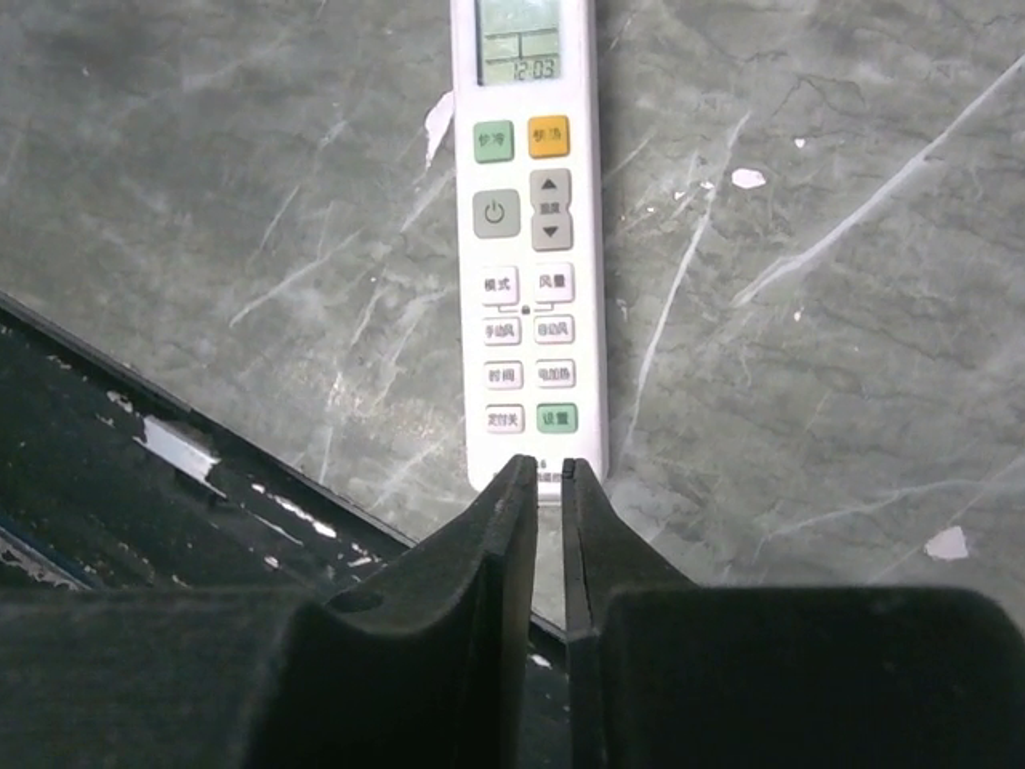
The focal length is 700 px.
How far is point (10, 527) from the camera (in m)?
0.24
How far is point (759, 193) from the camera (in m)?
0.18
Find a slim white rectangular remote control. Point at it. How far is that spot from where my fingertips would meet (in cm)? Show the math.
Where the fingertips would meet: at (546, 468), depth ≈ 14.9 cm
Slim white rectangular remote control: at (524, 84), depth ≈ 17.2 cm
Forward = object depth − fingertip depth = 17.2 − 14.9 = 2.3 cm
Right of the fingertips ≈ -0.6 cm
Down from the fingertips ≈ -9.2 cm
Straight-line distance = √(forward² + right² + down²) = √(2.3² + (-0.6)² + (-9.2)²) = 9.5 cm
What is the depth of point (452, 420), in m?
0.20
